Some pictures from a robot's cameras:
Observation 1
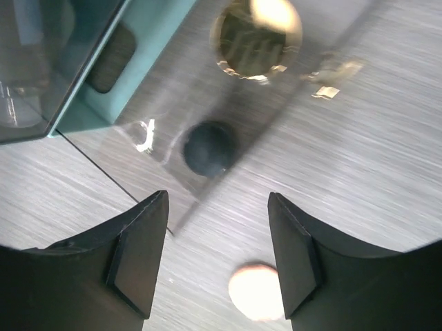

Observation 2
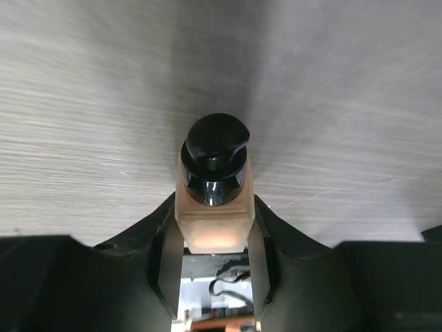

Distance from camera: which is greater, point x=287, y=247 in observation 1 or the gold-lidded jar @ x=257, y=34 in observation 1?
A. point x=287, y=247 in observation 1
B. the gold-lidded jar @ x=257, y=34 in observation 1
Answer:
B. the gold-lidded jar @ x=257, y=34 in observation 1
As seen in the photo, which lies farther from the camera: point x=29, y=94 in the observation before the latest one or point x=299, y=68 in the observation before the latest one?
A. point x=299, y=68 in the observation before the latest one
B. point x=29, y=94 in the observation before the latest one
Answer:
A. point x=299, y=68 in the observation before the latest one
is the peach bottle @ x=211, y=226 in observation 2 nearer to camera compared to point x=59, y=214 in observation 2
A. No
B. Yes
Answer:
B. Yes
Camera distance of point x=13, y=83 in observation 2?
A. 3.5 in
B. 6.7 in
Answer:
A. 3.5 in
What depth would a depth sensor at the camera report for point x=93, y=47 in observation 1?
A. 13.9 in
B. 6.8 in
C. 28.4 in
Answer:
B. 6.8 in
